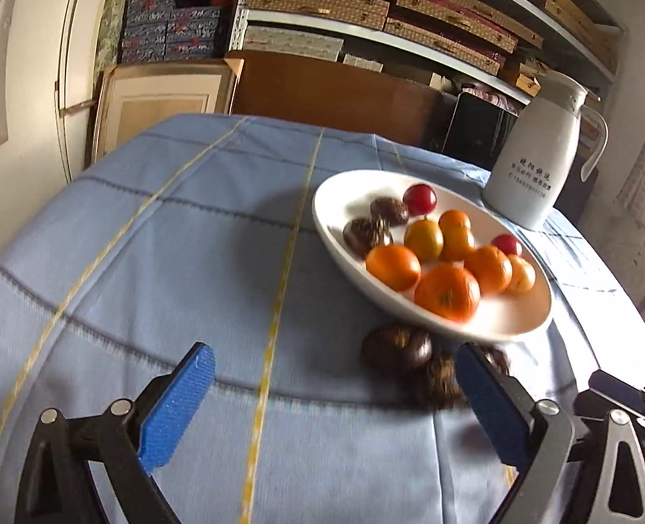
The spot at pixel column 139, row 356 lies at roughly 0.146 metres from the camera.
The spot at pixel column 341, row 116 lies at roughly 1.062 metres from the camera.
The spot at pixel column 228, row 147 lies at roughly 0.403 metres from the camera.
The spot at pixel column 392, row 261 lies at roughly 0.202 metres from the camera.
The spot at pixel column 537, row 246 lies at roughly 0.393 metres from the camera.
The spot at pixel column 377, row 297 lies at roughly 0.184 metres from the camera.
